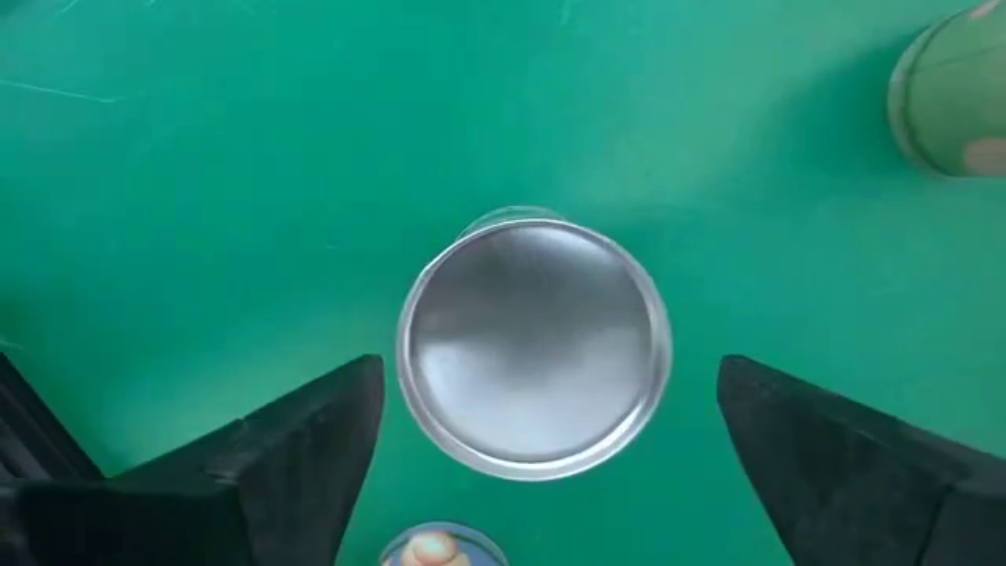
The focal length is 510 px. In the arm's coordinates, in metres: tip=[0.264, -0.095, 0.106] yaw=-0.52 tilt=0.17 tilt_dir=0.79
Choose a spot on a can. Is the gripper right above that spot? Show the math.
Can: at (535, 346)
Where the gripper would land: (554, 376)
Offset right in the picture ≈ -0.004 m
Offset up in the picture ≈ 0.008 m
Picture right, in the arm's axes = (cos(yaw), sin(yaw)) = (cos(-0.52), sin(-0.52)) = (0.868, -0.497)
Picture up, in the arm's axes = (-sin(yaw), cos(yaw)) = (0.497, 0.868)
Move = offset right · picture right + offset up · picture up = -0.004 · (0.868, -0.497) + 0.008 · (0.497, 0.868) = (0.001, 0.009) m
New position = tip + move = (0.264, -0.095) + (0.001, 0.009) = (0.265, -0.086) m
Length of the move = √(0.001² + 0.009²) = 0.009 m
Lined up (within 0.02 m)? 0.009 < 0.02, so yes
